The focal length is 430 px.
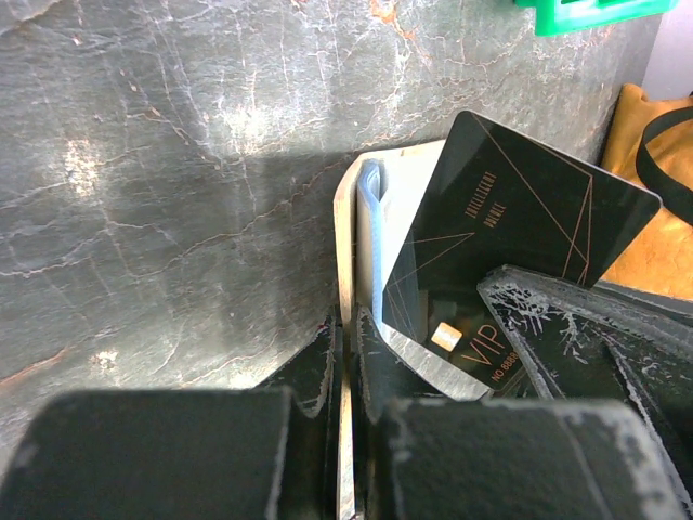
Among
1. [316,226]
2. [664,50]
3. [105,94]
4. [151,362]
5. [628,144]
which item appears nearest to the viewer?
[105,94]

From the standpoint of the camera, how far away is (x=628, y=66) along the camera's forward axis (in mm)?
520

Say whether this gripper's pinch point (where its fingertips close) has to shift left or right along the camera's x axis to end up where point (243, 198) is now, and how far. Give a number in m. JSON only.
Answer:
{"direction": "left", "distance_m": 0.036}

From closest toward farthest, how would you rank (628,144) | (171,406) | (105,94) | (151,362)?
(171,406)
(105,94)
(151,362)
(628,144)

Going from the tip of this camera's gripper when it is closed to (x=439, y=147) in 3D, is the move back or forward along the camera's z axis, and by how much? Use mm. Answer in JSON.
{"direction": "forward", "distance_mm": 81}

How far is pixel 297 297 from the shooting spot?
182mm

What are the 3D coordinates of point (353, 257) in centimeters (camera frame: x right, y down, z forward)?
(0.0, -0.1, 14.8)

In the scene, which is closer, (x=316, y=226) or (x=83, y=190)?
(x=83, y=190)

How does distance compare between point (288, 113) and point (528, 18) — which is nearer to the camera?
point (288, 113)

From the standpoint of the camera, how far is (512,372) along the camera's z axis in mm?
144

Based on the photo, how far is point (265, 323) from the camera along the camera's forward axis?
6.77 inches

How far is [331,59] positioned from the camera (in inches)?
6.22

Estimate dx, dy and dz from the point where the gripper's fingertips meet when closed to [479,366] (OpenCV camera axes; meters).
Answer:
(0.047, 0.018, 0.001)

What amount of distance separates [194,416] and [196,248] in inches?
4.47

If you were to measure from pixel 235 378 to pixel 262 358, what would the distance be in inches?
0.54

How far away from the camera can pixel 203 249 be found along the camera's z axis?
0.140 m

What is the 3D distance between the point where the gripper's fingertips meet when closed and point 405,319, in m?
0.023

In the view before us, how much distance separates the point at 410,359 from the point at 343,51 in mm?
196

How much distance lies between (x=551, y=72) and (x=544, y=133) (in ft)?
0.163

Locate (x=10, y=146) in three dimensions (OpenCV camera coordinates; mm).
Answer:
(-77, -26, 94)

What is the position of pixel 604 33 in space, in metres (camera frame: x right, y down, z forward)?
(0.243, -0.220, 0.405)

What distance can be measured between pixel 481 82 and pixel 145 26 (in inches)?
7.76

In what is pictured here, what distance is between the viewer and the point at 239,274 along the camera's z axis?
15.5 centimetres

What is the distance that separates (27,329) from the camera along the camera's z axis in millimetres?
107

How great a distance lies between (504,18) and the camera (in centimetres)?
24.8

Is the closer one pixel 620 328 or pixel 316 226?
pixel 620 328

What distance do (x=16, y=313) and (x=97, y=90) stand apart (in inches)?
2.33
